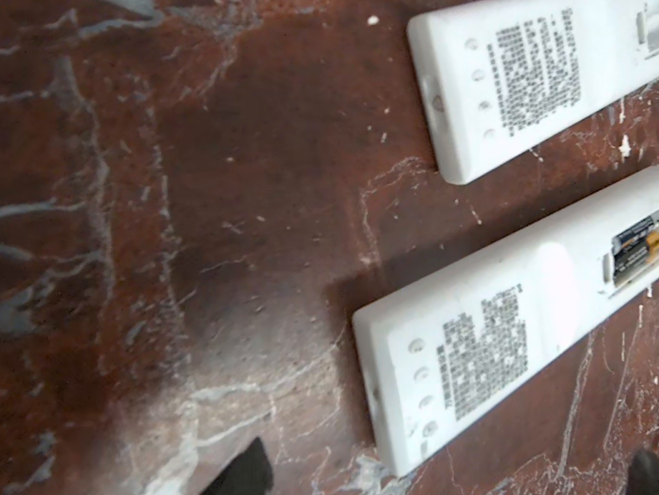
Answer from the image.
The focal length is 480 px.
> Estimate how far from the lens point <37, 31> is.
Somewhere near 106 millimeters.
> Estimate how far from the lens point <519, 276> is.
Somewhere near 157 millimeters.
> Estimate how far from the lens point <408, 208> is.
Somewhere near 154 millimeters.
